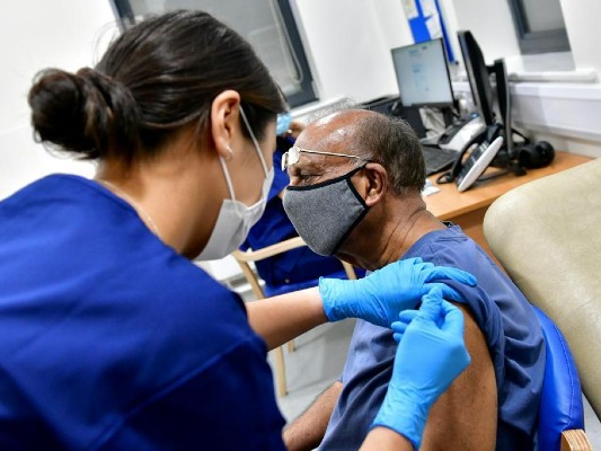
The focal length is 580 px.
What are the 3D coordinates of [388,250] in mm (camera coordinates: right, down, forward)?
(192, 55, 1264)

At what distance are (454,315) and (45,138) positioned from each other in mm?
655

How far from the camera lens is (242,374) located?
0.68m

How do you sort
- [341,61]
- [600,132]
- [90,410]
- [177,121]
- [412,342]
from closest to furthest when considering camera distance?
[90,410] → [177,121] → [412,342] → [600,132] → [341,61]

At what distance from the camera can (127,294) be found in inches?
24.9

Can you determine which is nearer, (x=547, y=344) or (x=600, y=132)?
(x=547, y=344)

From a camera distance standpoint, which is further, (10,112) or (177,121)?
(10,112)

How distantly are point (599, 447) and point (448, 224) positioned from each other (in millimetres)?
999

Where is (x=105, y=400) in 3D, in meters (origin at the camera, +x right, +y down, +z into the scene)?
(-0.20, 0.18, 0.60)

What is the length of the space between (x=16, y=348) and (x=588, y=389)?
1086 millimetres

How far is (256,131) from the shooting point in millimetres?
884

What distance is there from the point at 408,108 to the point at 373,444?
2687 millimetres

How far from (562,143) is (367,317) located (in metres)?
1.60

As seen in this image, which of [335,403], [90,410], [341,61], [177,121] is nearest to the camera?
[90,410]

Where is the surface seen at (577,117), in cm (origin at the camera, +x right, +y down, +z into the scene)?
(100, -39, 209)

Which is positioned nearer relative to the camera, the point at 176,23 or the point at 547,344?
the point at 176,23

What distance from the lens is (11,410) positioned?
0.58 metres

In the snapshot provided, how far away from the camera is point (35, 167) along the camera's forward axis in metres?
3.52

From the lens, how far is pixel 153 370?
0.61m

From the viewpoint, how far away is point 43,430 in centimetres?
59

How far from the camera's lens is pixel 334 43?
373 cm

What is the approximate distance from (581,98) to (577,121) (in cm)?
11

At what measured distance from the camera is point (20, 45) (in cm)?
337
